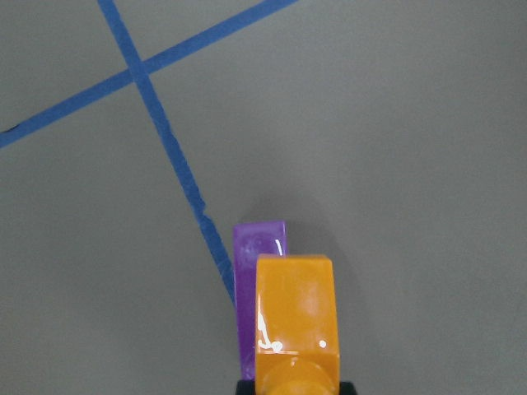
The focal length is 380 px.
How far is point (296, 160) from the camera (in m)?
0.24
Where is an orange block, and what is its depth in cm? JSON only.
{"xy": [297, 336], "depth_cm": 14.3}
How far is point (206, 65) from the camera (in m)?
0.24
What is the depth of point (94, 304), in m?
0.25
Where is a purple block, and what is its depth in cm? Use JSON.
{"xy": [255, 239], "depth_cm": 21.5}
